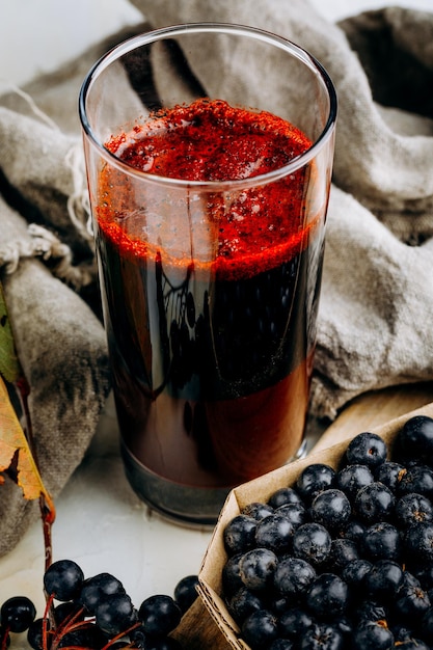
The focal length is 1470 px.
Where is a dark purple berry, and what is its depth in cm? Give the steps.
Location: (98, 591)
Edges: (77, 602), (116, 578)
Span in the image = sqrt((116 - 77)^2 + (602 - 578)^2) = 46 px
Physical span: about 1.2 cm
Distance = focal length * physical span / span in the image = 1470 * 1.2 / 46 = 38.3 cm
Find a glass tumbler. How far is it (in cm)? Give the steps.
Location: (208, 252)
Edges: (208, 522), (212, 24)
Span in the image = sqrt((212 - 208)^2 + (522 - 24)^2) = 498 px
Physical span: about 13.2 cm
Distance = focal length * physical span / span in the image = 1470 * 13.2 / 498 = 39.0 cm
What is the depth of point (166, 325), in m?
0.38
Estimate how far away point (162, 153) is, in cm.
38.2
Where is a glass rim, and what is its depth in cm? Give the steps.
Location: (209, 28)
Edges: (80, 92), (335, 109)
Span in the image = sqrt((335 - 80)^2 + (109 - 92)^2) = 256 px
Physical span: about 6.7 cm
Distance = focal length * physical span / span in the image = 1470 * 6.7 / 256 = 38.5 cm
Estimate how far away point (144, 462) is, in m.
0.43
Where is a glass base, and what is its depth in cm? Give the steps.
Location: (179, 494)
Edges: (131, 486), (301, 457)
Span in the image = sqrt((301 - 131)^2 + (486 - 457)^2) = 172 px
Physical span: about 5.1 cm
Distance = focal length * physical span / span in the image = 1470 * 5.1 / 172 = 43.6 cm
